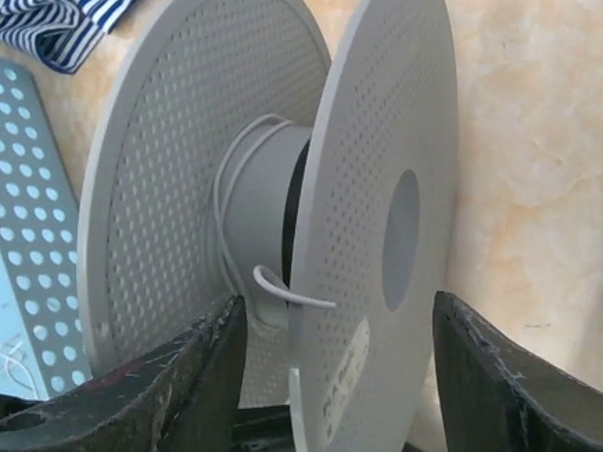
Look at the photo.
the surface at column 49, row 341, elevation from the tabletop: 6.7 cm
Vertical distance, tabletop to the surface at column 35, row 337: 7.6 cm
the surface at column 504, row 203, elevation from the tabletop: 0.0 cm
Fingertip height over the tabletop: 18.6 cm
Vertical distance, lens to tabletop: 32.7 cm
